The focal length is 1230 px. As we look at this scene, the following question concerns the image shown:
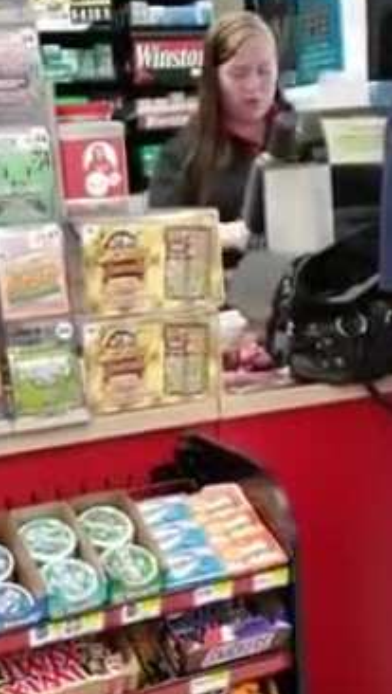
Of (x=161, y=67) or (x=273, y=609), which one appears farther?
(x=161, y=67)

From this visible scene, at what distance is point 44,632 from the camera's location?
1671mm

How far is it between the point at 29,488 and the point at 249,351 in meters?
0.55

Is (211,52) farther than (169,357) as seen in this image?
Yes

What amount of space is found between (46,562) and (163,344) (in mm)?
505

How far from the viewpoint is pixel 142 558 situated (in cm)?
176

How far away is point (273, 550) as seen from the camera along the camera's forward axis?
5.94ft

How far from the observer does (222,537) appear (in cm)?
183

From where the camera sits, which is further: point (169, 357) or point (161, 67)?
point (161, 67)

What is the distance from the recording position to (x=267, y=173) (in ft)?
8.21

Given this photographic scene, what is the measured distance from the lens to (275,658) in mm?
1834

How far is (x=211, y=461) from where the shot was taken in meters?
2.04

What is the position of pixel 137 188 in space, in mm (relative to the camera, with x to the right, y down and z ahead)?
(-268, -723, 5670)

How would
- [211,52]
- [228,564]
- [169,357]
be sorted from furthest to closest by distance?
[211,52], [169,357], [228,564]

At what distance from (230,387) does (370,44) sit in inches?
62.1

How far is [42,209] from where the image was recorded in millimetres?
1976

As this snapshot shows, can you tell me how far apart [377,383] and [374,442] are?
113mm

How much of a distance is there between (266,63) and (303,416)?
161cm

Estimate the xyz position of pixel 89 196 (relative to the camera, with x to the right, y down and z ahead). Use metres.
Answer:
(-0.18, -0.26, 2.12)

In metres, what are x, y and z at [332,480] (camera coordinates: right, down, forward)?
(0.25, 0.25, 2.27)

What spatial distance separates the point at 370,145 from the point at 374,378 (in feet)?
1.80

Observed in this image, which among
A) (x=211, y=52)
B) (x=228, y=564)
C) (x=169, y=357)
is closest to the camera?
(x=228, y=564)

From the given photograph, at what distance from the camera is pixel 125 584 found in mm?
1717
